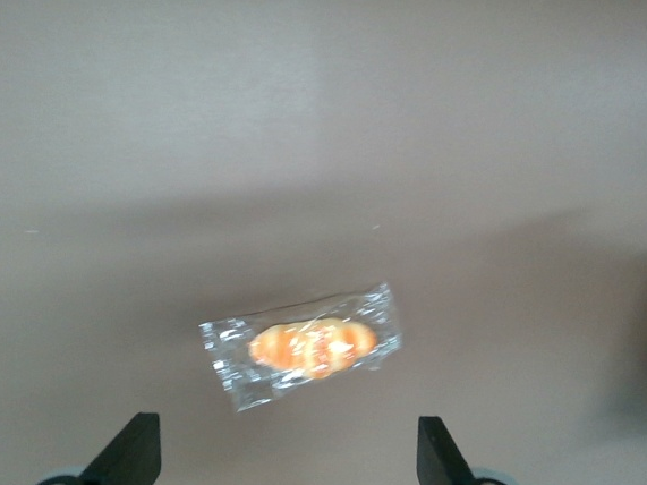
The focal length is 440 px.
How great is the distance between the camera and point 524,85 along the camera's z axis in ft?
1.551

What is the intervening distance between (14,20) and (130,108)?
107mm

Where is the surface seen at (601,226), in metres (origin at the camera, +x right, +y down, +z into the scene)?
(0.336, -0.020, 0.535)

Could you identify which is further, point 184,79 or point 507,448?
point 507,448

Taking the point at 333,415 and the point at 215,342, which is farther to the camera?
the point at 333,415

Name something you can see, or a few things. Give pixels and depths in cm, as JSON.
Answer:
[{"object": "wrapped bread roll", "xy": [304, 345], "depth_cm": 46.6}]

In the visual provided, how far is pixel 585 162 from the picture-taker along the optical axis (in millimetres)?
510

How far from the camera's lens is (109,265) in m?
0.426

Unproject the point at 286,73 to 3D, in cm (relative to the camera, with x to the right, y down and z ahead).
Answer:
(-3.6, -16.0, 42.1)

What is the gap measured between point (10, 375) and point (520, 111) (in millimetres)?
595

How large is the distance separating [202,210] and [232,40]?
0.159 metres

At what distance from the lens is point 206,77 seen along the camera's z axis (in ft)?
1.336

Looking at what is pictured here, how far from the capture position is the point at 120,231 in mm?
421

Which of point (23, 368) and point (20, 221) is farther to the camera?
point (23, 368)

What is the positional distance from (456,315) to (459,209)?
128 millimetres

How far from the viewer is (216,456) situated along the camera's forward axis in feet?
1.626

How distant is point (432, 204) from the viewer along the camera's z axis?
1.584ft

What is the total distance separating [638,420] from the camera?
2.063ft
